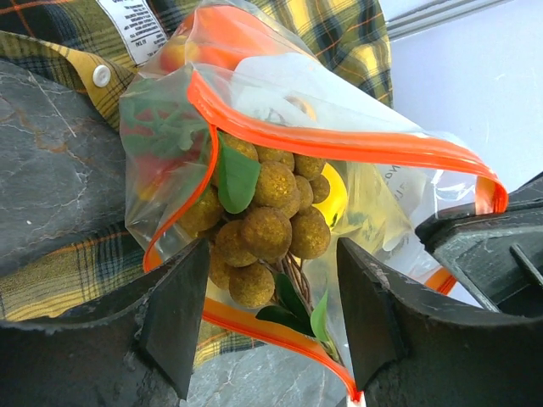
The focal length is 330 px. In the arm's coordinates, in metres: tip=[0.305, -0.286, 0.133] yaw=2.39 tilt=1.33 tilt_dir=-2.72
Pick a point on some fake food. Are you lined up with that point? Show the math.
Fake food: pixel (266, 225)
Going straight down, the gripper lands at: (271, 245)
Gap right in the image ≈ -0.015 m
Gap up in the image ≈ 0.006 m
Image right, in the arm's axes = (cos(yaw), sin(yaw)) = (cos(2.39), sin(2.39)) = (-0.731, 0.683)
Image up, in the arm's axes = (-sin(yaw), cos(yaw)) = (-0.683, -0.731)
Move = gap right × image right + gap up × image up = -0.015 × (-0.731, 0.683) + 0.006 × (-0.683, -0.731) = (0.007, -0.015) m
New position = tip + move = (0.305, -0.286) + (0.007, -0.015) = (0.312, -0.301) m
Length of the move = √(0.007² + (-0.015)²) = 0.017 m
Lined up (within 0.02 m)? 0.017 < 0.02, so yes
